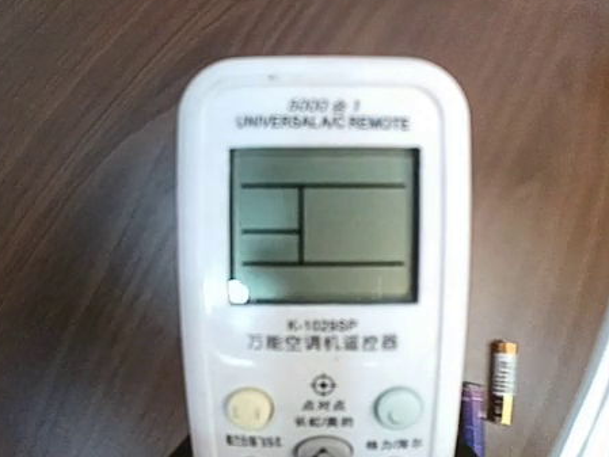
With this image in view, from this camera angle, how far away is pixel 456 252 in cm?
7.1

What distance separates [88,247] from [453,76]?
0.215m

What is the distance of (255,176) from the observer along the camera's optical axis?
2.78 inches

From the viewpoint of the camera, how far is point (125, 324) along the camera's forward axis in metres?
0.192

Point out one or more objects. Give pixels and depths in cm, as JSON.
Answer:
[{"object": "remote", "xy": [323, 289], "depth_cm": 7.1}]

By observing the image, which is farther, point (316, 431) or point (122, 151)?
point (122, 151)

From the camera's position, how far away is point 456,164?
0.230 feet

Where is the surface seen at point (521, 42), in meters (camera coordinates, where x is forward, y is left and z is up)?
(0.259, -0.142, 0.122)

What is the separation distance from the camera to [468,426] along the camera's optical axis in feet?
0.660

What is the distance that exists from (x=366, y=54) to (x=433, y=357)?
0.203m

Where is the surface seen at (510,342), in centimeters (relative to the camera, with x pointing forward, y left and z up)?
(21.2, -10.5, -5.9)

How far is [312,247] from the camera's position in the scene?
7.1 centimetres

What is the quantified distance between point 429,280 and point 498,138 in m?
0.202

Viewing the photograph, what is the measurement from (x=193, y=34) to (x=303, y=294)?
0.650 ft

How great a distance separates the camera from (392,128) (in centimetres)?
7.0

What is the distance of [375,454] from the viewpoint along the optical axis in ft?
0.233

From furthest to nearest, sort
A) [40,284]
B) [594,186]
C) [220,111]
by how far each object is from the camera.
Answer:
[594,186], [40,284], [220,111]
